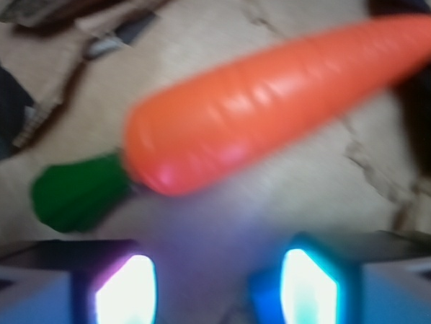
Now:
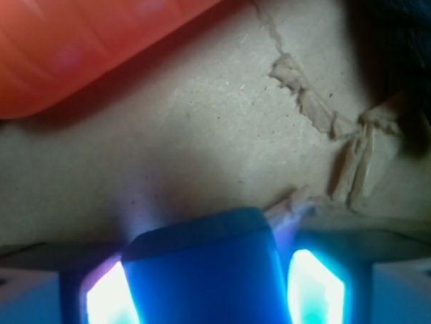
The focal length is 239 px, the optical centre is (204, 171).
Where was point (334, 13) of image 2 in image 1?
[393, 109]
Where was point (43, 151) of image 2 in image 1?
[179, 210]
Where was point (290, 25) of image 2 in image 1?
[360, 120]
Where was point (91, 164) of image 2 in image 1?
[214, 220]
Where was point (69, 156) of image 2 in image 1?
[198, 215]
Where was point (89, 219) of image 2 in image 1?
[208, 261]
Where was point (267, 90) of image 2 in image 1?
[343, 167]
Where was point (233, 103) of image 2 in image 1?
[318, 177]
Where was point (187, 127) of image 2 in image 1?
[285, 194]
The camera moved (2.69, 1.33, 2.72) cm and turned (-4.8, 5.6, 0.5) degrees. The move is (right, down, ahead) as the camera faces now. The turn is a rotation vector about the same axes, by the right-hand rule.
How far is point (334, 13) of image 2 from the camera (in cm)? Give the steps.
Same point in image 1: (393, 109)
Lens distortion: too large to triangulate
Estimated depth ≈ 6.4 cm
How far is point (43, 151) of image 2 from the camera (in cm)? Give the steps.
Same point in image 1: (179, 210)
Lens distortion: too large to triangulate
Estimated depth ≈ 6.5 cm
